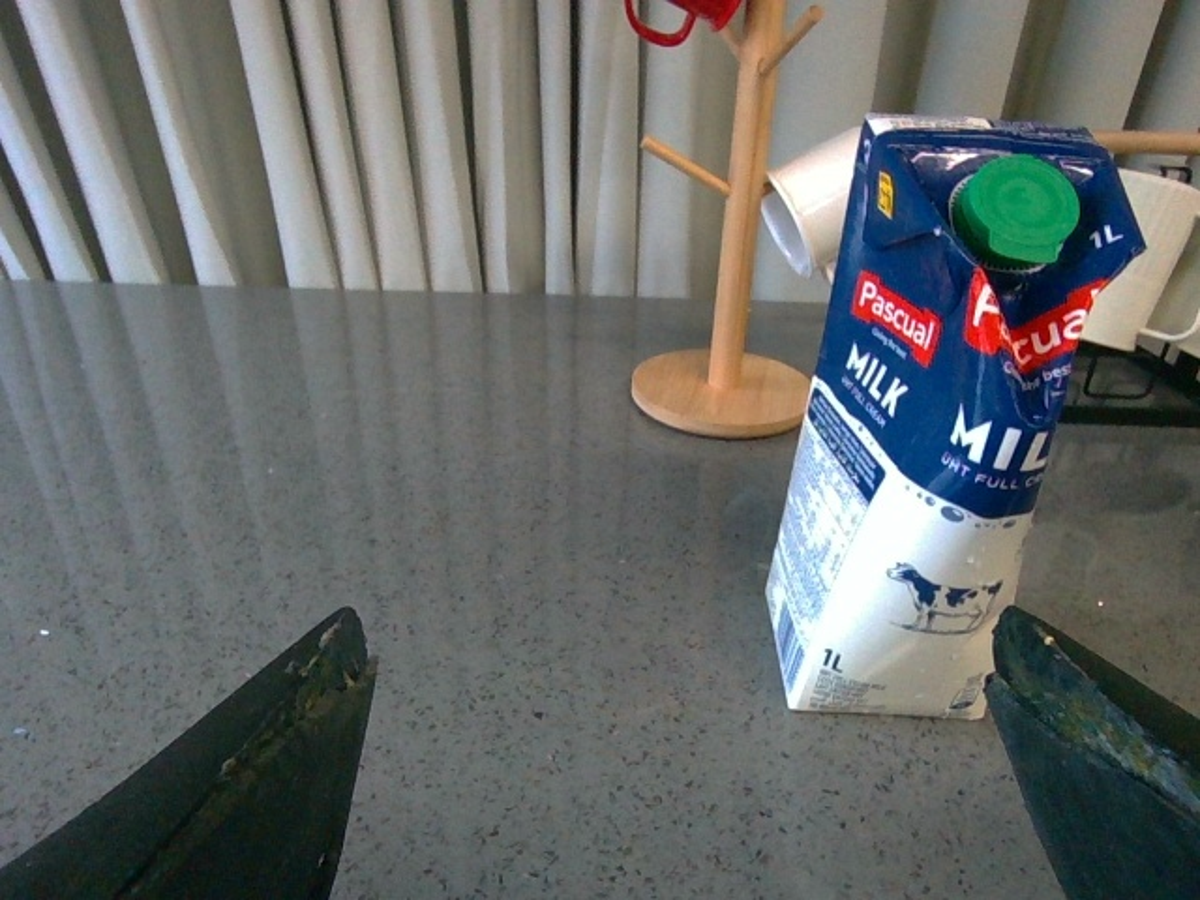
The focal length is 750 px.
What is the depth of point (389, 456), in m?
0.441
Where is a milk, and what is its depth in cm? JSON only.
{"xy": [940, 411], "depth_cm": 20.9}
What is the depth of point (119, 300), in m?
0.654
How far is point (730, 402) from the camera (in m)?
0.490
